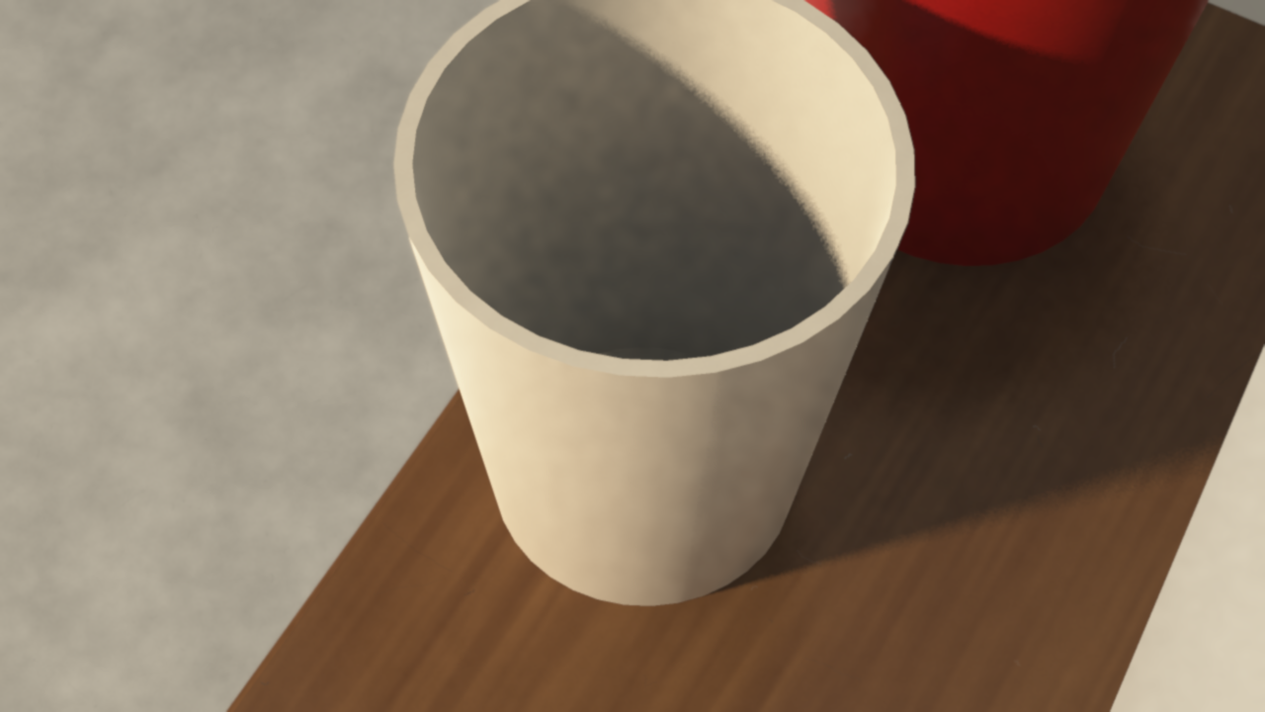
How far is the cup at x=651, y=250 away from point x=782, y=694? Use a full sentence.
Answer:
The distance of the cup at x=651, y=250 from point x=782, y=694 is about 0.088m.
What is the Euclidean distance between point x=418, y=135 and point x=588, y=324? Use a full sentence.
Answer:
The distance from point x=418, y=135 to point x=588, y=324 is 0.092m.
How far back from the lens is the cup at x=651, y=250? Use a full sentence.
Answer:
The camera is separated from the cup at x=651, y=250 by 0.469m.
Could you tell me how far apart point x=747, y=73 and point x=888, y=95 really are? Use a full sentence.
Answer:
Going straight from point x=747, y=73 to point x=888, y=95 covers 0.034m.
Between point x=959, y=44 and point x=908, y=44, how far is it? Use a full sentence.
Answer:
As the crow flies, point x=908, y=44 to point x=959, y=44 is 0.011m.
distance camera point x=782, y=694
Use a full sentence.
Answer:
Along the camera's viewing axis, point x=782, y=694 is 0.455m out.
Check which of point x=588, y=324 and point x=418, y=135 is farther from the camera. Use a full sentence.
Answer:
Of point x=588, y=324 and point x=418, y=135, the camera is farther from point x=588, y=324.
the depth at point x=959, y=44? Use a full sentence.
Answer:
As far as I can tell, point x=959, y=44 is 0.435m from the camera.
